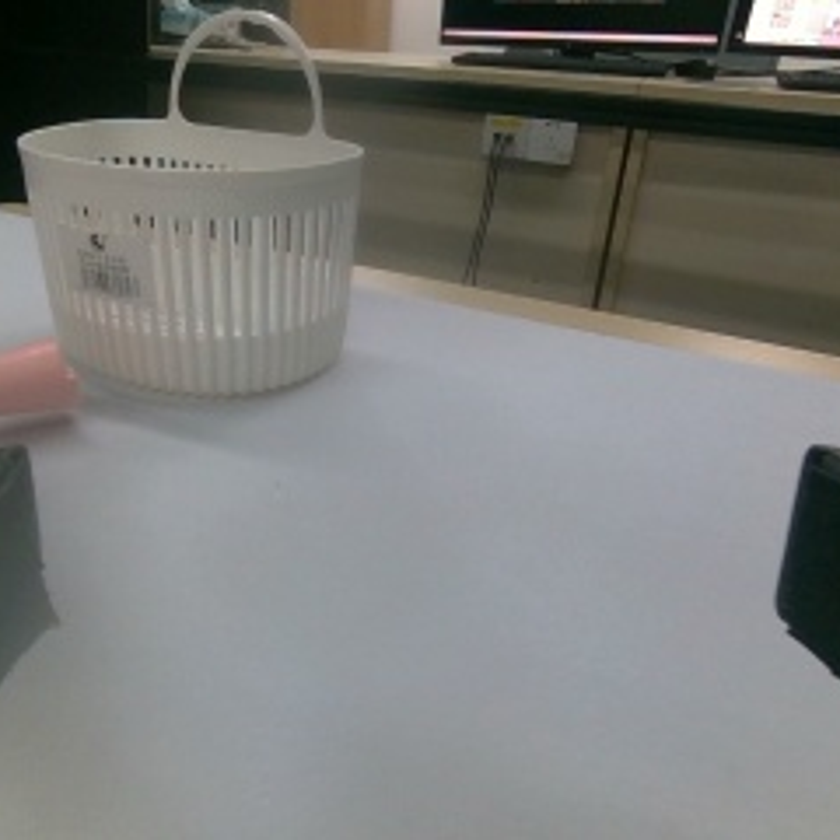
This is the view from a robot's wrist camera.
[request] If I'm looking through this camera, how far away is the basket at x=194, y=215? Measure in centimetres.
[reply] 29.8 centimetres
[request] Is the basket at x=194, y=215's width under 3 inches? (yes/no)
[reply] No
